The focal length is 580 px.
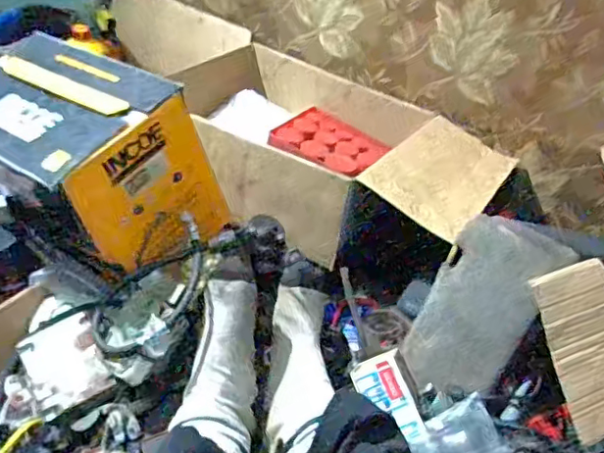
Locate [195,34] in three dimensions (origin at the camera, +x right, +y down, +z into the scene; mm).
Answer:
(-227, -411, 1282)

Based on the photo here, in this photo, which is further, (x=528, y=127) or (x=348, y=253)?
(x=528, y=127)

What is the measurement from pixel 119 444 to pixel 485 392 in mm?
465

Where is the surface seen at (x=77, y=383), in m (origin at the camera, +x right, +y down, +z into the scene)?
(-0.269, 0.190, 0.706)

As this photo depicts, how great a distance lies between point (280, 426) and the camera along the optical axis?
0.719 metres

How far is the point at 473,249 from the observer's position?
2.478 ft

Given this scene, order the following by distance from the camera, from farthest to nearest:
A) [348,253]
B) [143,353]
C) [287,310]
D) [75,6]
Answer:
[75,6] → [348,253] → [287,310] → [143,353]

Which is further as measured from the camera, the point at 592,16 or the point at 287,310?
the point at 592,16

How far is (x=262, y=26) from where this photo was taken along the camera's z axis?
47.58 inches

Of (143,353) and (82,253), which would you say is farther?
(82,253)

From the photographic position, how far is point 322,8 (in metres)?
1.120

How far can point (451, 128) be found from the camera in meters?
1.023

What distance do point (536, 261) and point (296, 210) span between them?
1.133ft

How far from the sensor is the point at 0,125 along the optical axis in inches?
28.31

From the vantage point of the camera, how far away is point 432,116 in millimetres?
1063

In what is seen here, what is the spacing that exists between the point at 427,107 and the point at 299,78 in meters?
0.259

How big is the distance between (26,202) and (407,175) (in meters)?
0.521

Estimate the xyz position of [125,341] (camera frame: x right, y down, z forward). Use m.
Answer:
(-0.207, 0.136, 0.691)

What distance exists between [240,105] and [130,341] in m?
0.545

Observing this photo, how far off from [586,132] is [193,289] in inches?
25.78

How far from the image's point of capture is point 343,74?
1119 mm

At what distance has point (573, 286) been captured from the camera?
2.043 ft

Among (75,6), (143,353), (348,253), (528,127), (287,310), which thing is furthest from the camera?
(75,6)
